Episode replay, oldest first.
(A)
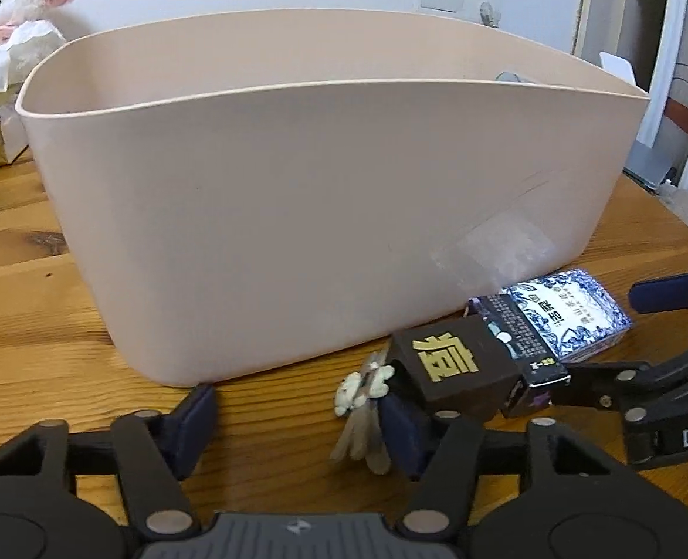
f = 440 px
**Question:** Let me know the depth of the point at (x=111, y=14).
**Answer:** around 45.3 cm

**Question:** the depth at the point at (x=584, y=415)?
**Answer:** around 16.9 cm

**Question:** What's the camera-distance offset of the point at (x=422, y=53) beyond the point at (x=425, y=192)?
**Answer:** around 18.2 cm

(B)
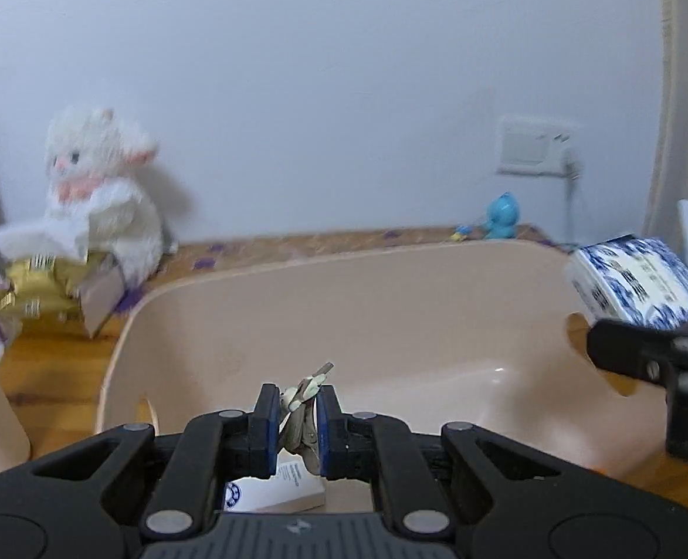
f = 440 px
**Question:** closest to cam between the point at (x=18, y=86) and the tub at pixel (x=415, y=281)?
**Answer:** the tub at pixel (x=415, y=281)

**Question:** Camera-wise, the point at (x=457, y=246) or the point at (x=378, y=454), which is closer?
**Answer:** the point at (x=378, y=454)

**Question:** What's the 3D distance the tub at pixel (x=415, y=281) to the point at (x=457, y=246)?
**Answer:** around 4.0 cm

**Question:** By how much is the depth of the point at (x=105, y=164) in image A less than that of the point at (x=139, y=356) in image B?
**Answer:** 13.6 cm

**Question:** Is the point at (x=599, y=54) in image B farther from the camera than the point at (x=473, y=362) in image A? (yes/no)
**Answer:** yes

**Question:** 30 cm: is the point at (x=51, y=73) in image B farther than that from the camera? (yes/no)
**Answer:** yes

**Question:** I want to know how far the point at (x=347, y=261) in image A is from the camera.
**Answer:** around 14.0 cm

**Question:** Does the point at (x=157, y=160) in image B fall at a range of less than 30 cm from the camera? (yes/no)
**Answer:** no

